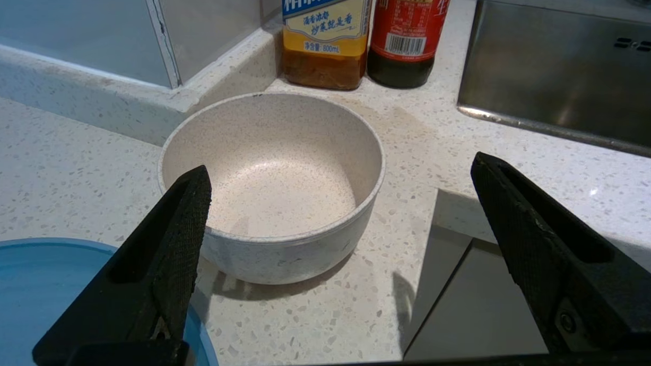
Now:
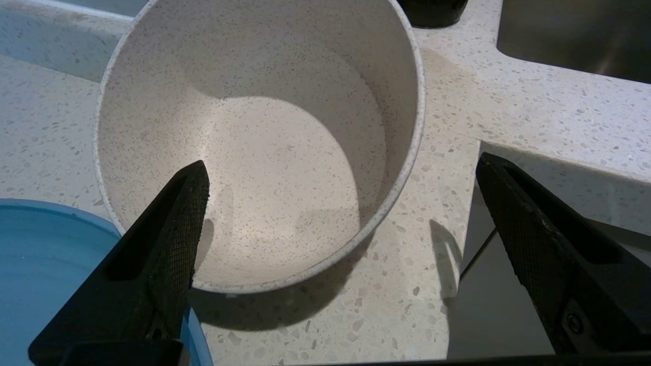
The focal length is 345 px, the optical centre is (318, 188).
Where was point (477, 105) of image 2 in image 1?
[437, 157]
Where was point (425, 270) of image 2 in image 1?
[387, 296]
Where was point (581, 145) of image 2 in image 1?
hidden
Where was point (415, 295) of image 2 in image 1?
[378, 316]
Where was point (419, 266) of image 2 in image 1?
[382, 293]
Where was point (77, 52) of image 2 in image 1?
[101, 108]
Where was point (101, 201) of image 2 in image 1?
[121, 238]
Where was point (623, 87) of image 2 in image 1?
[555, 144]
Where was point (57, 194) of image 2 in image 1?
[84, 231]
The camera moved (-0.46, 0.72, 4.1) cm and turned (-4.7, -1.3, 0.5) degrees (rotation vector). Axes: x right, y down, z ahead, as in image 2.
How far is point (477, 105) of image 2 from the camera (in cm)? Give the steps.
Match in image 1: (437, 157)
Lens distortion: small
Without the rotation = (437, 157) rotated by (4.7, 1.3, -0.5) degrees = (447, 127)
Shift in x = 447 − 477 = -30 px
Pixels from centre = 447 − 318 = 129 px
Depth = (focal length × move right − pixels from centre × move ahead) ÷ shift = (345 × (-0.46) − 129 × 4.1) ÷ (-30) = (-158.7 − 528.9) ÷ (-30) = -687.6 ÷ (-30) = 22.9 cm
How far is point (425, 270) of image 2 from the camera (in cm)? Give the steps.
Match in image 1: (387, 296)
Lens distortion: small
Without the rotation = (387, 296) rotated by (4.7, 1.3, -0.5) degrees = (394, 265)
Shift in x = 394 − 425 = -31 px
Pixels from centre = 394 − 318 = 76 px
Depth = (focal length × move right − pixels from centre × move ahead) ÷ shift = (345 × (-0.46) − 76 × 4.1) ÷ (-31) = (-158.7 − 311.6) ÷ (-31) = -470.3 ÷ (-31) = 15.2 cm
